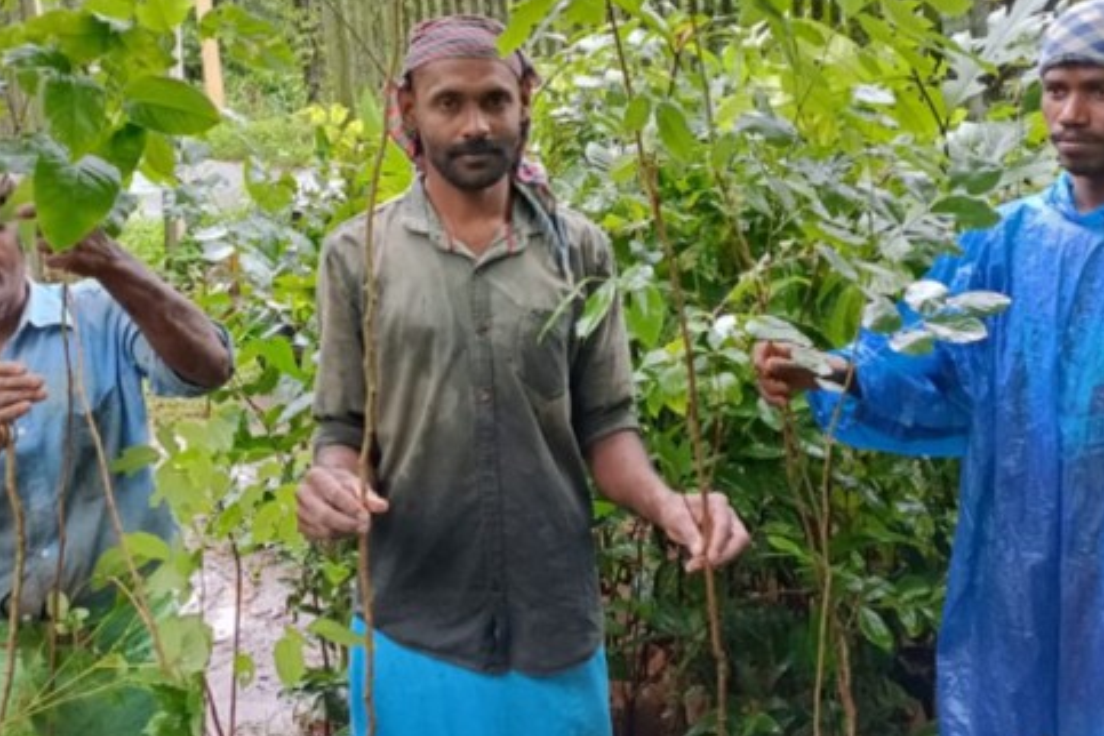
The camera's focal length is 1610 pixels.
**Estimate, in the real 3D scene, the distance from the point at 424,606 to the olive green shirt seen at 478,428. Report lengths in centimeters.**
27.4 cm.

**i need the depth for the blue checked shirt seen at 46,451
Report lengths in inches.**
91.9 in.

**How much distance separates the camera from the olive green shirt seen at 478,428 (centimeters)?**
231.7 cm.

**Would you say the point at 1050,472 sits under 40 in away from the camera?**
No.

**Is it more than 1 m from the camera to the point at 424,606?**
Yes.

